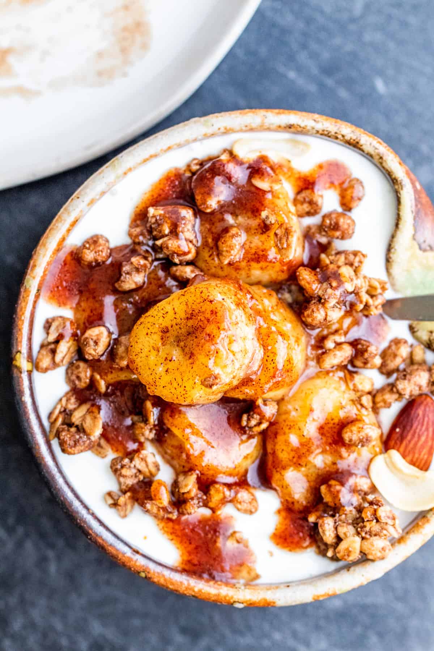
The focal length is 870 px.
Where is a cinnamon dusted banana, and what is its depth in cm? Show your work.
Position in the image: (218, 345)
Opposite edges: (130, 349), (304, 340)
Size in pixels = √((304 − 130)² + (349 − 340)²) = 174 px
Physical size ≈ 4.6 cm
Depth = focal length × physical size / size in pixels = 870 × 4.6 / 174 = 23.0 cm
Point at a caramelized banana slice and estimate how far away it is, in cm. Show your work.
Position in the image: (317, 439)
Opposite edges: (283, 501), (348, 384)
Size in pixels = √((348 − 283)² + (501 − 384)²) = 134 px
Physical size ≈ 3.9 cm
Depth = focal length × physical size / size in pixels = 870 × 3.9 / 134 = 25.3 cm
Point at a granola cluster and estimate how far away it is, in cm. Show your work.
Position in the image: (353, 521)
Opposite edges: (320, 489), (388, 554)
Size in pixels = √((388 − 320)² + (554 − 489)²) = 94 px
Physical size ≈ 2.7 cm
Depth = focal length × physical size / size in pixels = 870 × 2.7 / 94 = 25.0 cm
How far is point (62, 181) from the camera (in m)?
0.297
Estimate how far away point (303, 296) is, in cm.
25.1
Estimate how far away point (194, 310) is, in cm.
22.6
